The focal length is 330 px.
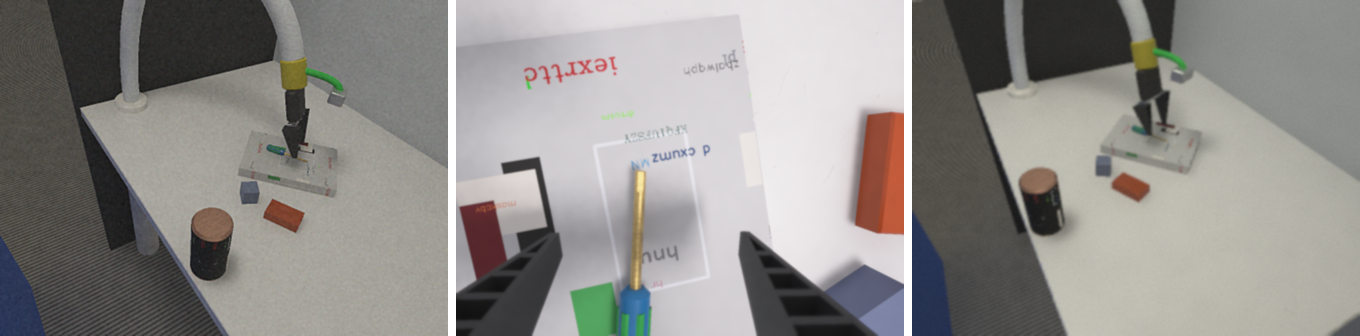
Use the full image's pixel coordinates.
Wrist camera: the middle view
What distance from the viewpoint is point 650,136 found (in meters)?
0.168

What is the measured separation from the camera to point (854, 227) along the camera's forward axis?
218 millimetres

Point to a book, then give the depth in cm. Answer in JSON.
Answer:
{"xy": [583, 154], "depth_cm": 16.3}

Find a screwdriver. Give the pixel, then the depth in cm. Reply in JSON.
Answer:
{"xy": [635, 292], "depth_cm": 15.9}

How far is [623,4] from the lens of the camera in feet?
0.607

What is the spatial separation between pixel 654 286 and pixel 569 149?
0.082m

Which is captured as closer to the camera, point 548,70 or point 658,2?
point 548,70

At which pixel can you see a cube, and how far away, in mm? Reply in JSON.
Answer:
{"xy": [872, 300], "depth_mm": 191}

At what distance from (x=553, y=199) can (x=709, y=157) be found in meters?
0.081

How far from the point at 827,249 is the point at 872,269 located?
30mm

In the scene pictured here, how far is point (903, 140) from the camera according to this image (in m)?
0.193

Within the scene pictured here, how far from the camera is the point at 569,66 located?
0.523 feet

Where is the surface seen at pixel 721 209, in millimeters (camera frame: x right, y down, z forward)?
(22, 22, 177)

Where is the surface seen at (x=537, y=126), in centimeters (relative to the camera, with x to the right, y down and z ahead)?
(-6.8, -2.0, 15.9)

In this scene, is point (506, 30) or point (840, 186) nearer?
point (506, 30)

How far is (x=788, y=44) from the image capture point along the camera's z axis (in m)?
0.202

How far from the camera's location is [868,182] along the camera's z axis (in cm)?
20.7

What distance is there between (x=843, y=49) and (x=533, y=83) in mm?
182

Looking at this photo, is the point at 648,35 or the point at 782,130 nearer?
the point at 648,35

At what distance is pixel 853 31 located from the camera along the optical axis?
8.19 inches

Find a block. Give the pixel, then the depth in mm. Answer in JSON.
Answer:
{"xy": [882, 175], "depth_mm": 196}
